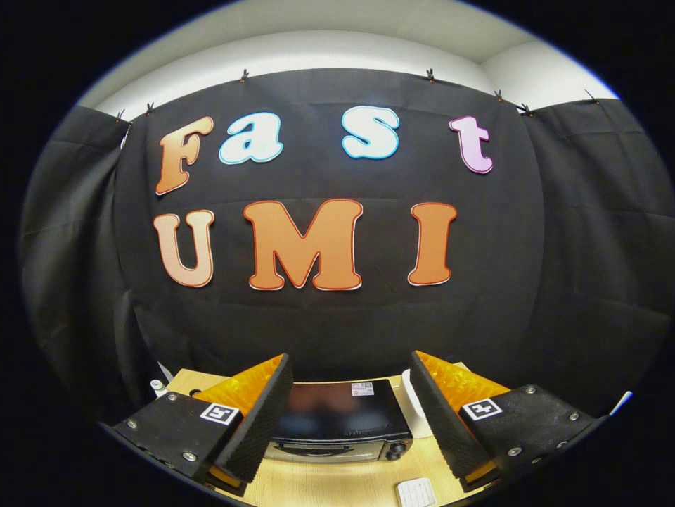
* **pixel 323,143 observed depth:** 65.0 cm
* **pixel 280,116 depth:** 63.7 cm
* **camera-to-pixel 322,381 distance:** 73.8 cm
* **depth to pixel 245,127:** 64.3 cm
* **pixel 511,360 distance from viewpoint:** 71.4 cm
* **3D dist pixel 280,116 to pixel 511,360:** 147.6 cm
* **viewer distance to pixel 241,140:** 64.6 cm
